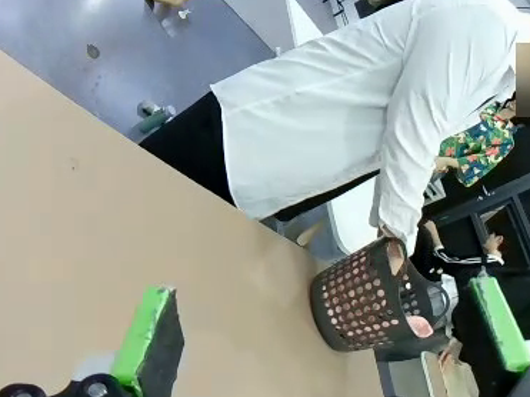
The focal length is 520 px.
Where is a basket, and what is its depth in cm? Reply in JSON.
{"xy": [362, 302], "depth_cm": 101.3}
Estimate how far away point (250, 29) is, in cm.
410.0
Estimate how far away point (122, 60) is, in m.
2.332
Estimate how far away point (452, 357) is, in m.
2.239
